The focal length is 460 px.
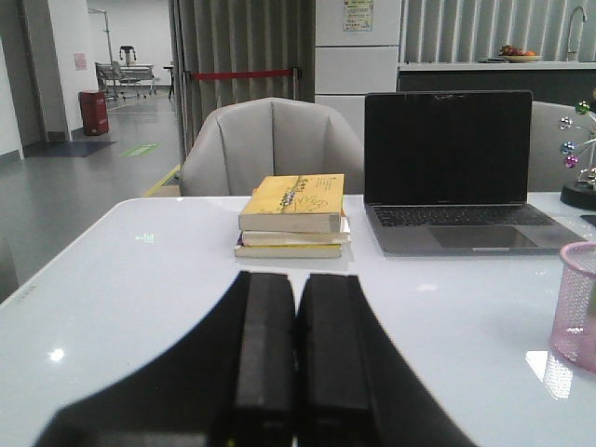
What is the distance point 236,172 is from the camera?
117.7 cm

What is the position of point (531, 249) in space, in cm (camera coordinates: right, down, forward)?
(33.2, 6.6, 65.8)

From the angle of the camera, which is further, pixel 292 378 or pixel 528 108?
pixel 528 108

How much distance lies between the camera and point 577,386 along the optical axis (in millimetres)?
400

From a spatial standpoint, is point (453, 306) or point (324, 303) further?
point (453, 306)

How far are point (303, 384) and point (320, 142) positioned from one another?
44.67 inches

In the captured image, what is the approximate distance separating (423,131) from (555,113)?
0.498m

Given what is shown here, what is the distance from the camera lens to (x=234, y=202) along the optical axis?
901 mm

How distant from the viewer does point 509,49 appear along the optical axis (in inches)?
135.83

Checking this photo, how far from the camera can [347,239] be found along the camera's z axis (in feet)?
2.167

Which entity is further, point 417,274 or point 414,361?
point 417,274

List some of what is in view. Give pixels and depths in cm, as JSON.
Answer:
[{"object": "holder", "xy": [576, 305], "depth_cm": 41.0}]

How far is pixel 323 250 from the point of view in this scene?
0.647 meters

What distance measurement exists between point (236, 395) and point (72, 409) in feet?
0.078

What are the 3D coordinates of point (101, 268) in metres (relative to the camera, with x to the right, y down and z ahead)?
(-0.270, 0.091, 0.632)

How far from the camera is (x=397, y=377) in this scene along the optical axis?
0.079 m

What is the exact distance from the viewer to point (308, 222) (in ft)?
2.103

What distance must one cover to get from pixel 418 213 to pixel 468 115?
20.4cm
